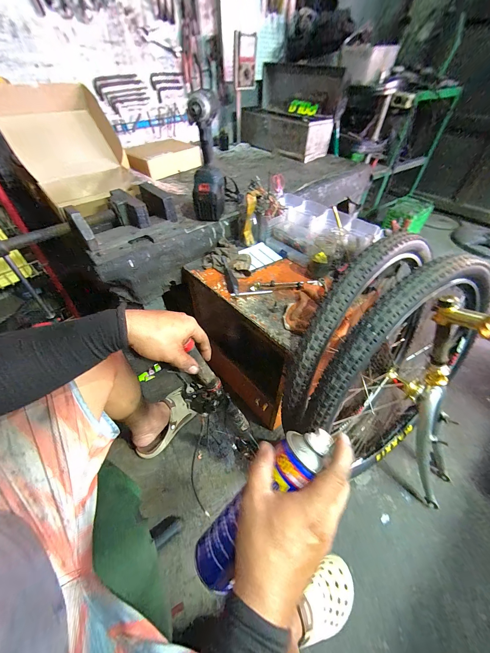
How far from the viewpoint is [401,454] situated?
81.3cm

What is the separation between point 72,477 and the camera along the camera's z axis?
14.65 inches

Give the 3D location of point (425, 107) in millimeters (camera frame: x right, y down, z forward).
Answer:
(1247, -1511, 1707)

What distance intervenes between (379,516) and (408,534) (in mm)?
78

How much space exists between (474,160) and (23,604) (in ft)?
9.73

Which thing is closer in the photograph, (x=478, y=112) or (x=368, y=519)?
(x=368, y=519)

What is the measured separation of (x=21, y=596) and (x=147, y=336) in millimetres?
283

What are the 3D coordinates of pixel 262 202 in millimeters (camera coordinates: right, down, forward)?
(52, -368, 733)

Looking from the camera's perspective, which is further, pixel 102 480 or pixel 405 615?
pixel 405 615

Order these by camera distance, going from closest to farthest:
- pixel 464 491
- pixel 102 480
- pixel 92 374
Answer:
pixel 92 374
pixel 102 480
pixel 464 491

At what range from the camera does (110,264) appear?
625mm

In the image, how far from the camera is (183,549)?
2.195 ft

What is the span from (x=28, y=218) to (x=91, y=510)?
105.3 cm

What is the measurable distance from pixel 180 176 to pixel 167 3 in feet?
1.80

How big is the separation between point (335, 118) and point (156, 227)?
3.465ft

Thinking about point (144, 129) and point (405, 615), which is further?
point (144, 129)

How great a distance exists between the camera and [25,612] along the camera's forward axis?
237 millimetres

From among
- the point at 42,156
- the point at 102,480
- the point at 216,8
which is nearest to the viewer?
the point at 102,480

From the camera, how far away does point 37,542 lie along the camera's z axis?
0.996 ft

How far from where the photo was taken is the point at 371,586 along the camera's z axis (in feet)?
2.10

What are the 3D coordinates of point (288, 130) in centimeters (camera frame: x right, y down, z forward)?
(21.0, -95.0, 119.7)

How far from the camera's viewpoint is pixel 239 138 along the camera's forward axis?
130.8 centimetres

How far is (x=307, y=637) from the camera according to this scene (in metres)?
0.51
